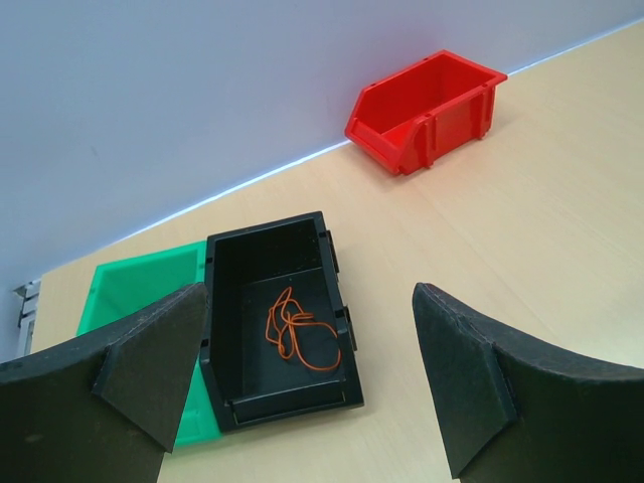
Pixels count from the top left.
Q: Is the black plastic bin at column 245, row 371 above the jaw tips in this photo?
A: no
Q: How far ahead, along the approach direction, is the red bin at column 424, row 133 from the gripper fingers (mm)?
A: ~319 millimetres
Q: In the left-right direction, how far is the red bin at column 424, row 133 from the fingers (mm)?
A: right by 125 millimetres
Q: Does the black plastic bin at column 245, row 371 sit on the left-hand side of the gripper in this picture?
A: yes
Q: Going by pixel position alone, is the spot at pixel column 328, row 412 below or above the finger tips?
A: below
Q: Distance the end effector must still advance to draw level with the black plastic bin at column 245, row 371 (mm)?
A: ~63 millimetres
